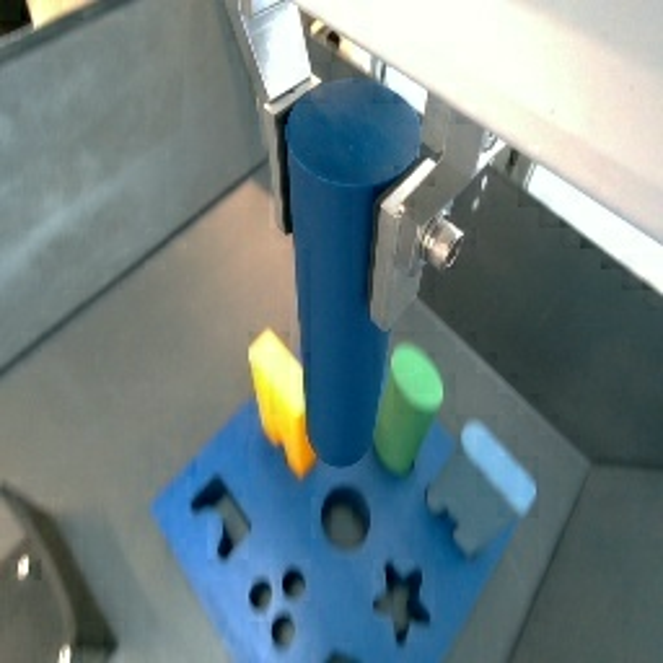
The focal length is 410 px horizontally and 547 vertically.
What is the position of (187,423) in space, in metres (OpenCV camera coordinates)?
(-0.145, 0.073, 0.428)

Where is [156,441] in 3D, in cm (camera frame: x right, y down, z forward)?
(-17.4, 8.6, 41.9)

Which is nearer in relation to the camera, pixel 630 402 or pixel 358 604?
pixel 358 604

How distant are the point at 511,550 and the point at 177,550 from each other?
0.30m

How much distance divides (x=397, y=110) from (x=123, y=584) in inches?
15.20

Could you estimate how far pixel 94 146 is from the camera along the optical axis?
1.585 ft

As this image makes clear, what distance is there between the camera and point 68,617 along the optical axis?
11.59 inches

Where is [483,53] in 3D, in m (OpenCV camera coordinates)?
(0.027, -0.036, 0.069)

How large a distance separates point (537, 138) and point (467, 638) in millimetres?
374

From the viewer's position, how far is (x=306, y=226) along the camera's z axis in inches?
4.91

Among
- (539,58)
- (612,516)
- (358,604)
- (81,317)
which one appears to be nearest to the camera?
(539,58)

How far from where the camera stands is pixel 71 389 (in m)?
0.44

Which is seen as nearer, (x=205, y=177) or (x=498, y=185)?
(x=498, y=185)

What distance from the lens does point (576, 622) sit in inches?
12.83

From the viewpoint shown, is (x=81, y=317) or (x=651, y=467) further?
(x=81, y=317)

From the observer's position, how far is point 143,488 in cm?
39.9

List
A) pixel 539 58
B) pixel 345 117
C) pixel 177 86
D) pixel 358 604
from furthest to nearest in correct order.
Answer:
1. pixel 177 86
2. pixel 358 604
3. pixel 345 117
4. pixel 539 58

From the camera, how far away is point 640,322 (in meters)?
0.34

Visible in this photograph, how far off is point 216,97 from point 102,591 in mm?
468

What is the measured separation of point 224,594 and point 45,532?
0.536ft

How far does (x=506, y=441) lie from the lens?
0.43 m

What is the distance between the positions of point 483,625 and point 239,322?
0.34 metres

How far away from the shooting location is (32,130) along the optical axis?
1.485 ft
